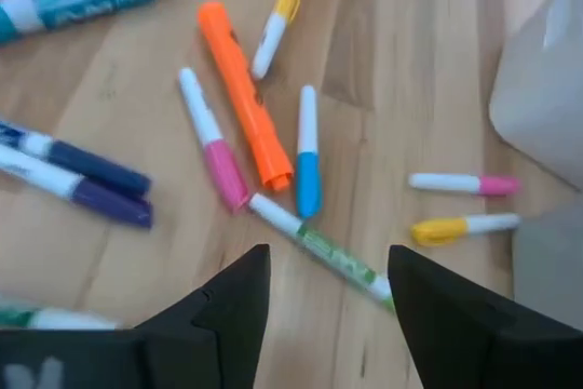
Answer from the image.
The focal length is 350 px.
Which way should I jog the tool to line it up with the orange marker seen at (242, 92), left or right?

left

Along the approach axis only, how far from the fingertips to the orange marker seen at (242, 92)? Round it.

11 centimetres

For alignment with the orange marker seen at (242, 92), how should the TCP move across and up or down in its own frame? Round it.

left 4 centimetres, up 4 centimetres

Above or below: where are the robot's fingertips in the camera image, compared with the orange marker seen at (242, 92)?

below

